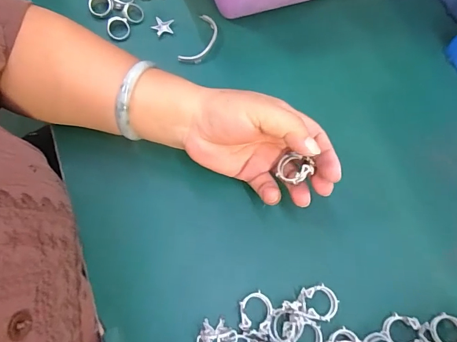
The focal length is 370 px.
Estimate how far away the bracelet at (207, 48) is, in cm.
40.1
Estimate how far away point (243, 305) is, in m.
0.28
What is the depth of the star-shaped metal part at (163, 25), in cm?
40.8
